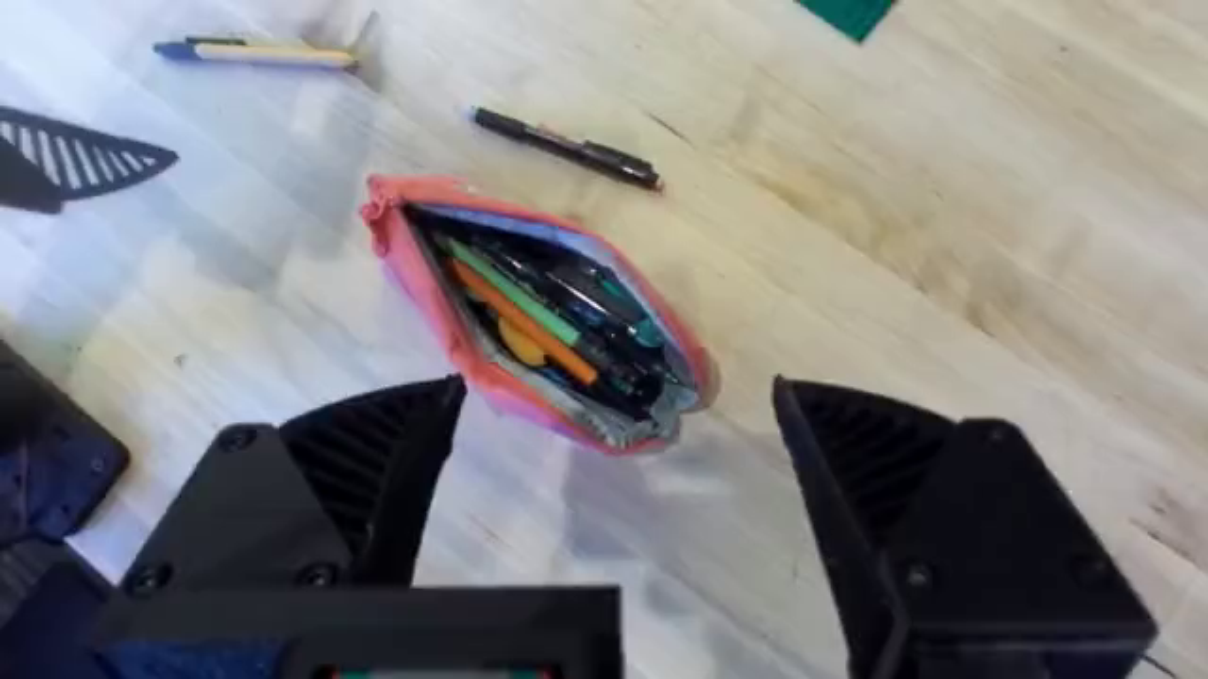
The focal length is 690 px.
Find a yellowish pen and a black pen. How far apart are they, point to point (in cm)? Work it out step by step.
Yellowish pen: at (255, 51), depth ≈ 47.6 cm
Black pen: at (569, 144), depth ≈ 44.4 cm
Gap across the image ≈ 23.0 cm
Depth gap = 47.6 - 44.4 = 3.2 cm
Straight-line distance = √(gap across the image² + depth gap²) = √(23.0² + 3.2²) = 23.2 cm
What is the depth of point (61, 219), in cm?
48.1
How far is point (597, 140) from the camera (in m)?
0.449
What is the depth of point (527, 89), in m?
0.458
